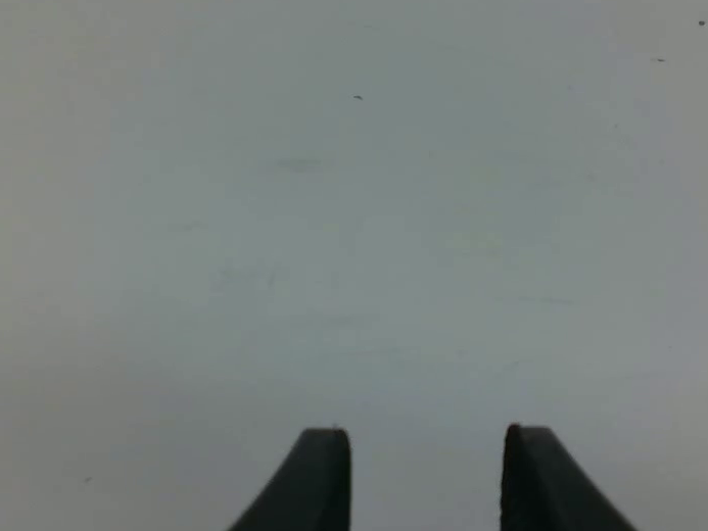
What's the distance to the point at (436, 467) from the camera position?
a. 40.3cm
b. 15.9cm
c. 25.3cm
c

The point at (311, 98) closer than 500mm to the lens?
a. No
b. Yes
b

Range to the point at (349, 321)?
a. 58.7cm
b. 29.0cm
b

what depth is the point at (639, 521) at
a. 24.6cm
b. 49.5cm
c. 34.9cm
a

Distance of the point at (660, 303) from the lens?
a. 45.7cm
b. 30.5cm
b

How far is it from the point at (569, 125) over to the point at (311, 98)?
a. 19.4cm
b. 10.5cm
b

